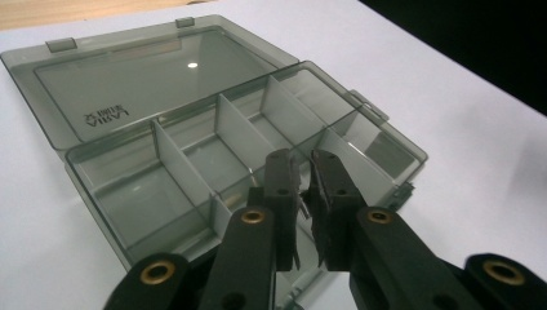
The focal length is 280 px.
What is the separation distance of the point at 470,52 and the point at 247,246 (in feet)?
2.137

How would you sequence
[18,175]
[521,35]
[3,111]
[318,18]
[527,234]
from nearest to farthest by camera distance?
[18,175] → [3,111] → [527,234] → [318,18] → [521,35]

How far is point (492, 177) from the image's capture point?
0.275m

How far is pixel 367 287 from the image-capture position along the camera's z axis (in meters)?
0.067

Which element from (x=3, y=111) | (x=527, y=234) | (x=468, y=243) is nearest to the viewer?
(x=3, y=111)

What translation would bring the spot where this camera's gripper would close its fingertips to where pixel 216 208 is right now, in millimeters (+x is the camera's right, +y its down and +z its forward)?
(-41, 22, 40)

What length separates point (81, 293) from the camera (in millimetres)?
143

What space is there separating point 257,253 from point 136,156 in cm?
16.5

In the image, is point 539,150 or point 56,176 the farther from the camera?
point 539,150

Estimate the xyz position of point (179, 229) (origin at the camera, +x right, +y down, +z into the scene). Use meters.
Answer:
(-0.050, 0.039, 0.148)

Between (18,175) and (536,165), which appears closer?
(18,175)

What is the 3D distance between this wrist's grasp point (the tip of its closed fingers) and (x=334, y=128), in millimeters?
108

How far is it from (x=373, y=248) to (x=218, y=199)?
0.099 meters

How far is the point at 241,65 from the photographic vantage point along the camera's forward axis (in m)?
0.282

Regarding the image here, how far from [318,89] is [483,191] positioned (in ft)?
0.596

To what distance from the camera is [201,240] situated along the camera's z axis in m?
0.171

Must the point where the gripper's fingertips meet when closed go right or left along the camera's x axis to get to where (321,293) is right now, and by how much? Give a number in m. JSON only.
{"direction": "right", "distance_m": 0.020}

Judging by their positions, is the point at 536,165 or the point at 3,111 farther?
the point at 536,165

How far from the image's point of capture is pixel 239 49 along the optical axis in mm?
297

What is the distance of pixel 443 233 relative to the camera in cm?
22.0

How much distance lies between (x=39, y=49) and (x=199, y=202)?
0.196m

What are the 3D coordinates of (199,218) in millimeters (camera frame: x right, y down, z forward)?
(-41, 35, 156)

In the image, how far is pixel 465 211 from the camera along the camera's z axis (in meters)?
0.239

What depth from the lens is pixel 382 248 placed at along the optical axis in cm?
6.0

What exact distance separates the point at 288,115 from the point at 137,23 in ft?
0.643

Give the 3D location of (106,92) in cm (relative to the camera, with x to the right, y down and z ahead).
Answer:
(-13.3, -5.0, 22.2)

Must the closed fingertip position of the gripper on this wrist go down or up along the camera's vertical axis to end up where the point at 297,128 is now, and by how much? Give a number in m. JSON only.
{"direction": "up", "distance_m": 0.029}
